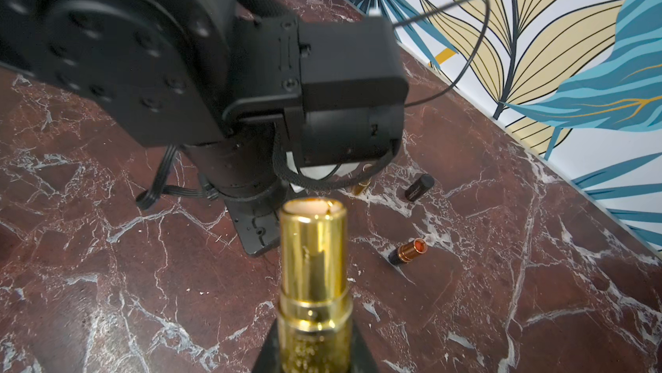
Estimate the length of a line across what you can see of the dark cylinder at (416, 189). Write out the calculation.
Real size ≈ 4.7 cm
Endpoints: (407, 199), (431, 176)
Size in pixels = √((431 - 407)² + (199 - 176)²) = 33 px
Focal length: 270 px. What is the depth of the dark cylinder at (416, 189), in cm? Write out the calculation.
Distance = focal length · real size / size in pixels = 270 · 4.7 / 33 = 38.5 cm
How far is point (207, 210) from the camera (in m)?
0.342
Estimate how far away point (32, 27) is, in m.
0.074
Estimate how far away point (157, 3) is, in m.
0.075
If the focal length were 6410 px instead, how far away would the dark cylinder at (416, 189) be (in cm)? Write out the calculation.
Distance = focal length · real size / size in pixels = 6410 · 4.7 / 33 = 912.9 cm
